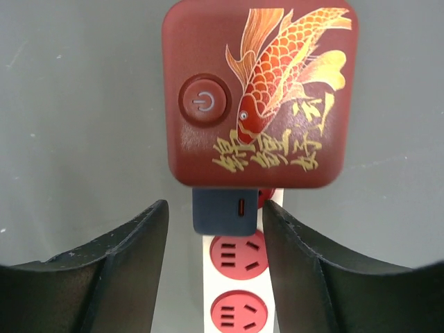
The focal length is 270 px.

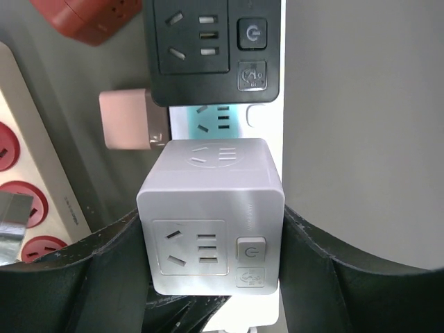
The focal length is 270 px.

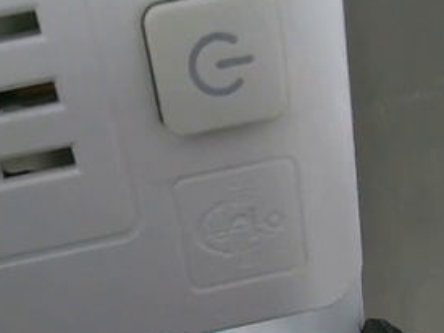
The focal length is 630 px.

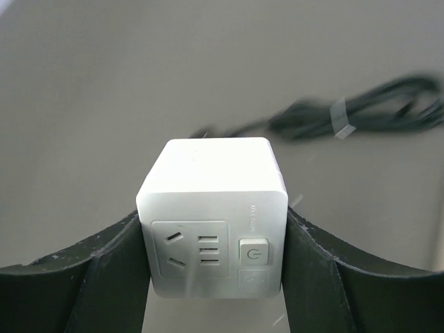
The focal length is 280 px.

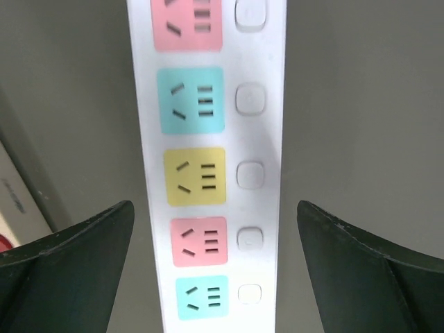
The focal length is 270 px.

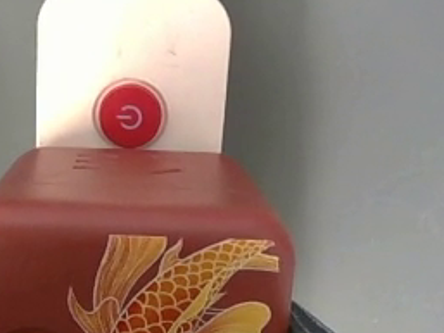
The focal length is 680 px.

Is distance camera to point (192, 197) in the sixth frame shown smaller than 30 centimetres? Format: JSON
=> {"estimate": true}
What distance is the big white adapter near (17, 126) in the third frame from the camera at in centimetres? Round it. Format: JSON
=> {"estimate_cm": 8}
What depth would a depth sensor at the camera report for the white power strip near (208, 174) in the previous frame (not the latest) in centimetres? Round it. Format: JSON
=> {"estimate_cm": 12}
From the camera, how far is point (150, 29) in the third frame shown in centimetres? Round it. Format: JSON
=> {"estimate_cm": 8}
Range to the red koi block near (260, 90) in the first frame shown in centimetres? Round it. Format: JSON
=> {"estimate_cm": 8}
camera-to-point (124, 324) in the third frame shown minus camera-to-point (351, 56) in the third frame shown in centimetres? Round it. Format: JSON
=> {"estimate_cm": -6}
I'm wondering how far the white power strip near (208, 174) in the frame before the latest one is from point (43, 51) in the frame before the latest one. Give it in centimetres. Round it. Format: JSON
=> {"estimate_cm": 13}
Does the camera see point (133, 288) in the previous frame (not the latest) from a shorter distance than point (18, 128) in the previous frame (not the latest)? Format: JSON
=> {"estimate": false}
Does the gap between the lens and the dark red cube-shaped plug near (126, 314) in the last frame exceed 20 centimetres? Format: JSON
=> {"estimate": false}
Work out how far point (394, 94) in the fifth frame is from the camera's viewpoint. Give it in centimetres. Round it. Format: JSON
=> {"estimate_cm": 18}
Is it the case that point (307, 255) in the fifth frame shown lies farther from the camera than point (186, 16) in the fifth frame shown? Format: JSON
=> {"estimate": true}
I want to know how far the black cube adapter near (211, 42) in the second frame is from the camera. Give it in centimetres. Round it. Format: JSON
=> {"estimate_cm": 12}
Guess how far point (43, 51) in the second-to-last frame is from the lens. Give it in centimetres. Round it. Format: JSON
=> {"estimate_cm": 16}
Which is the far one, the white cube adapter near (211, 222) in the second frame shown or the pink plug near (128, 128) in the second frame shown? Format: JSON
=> {"estimate": "pink plug"}
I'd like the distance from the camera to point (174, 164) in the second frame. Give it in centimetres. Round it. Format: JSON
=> {"estimate_cm": 12}
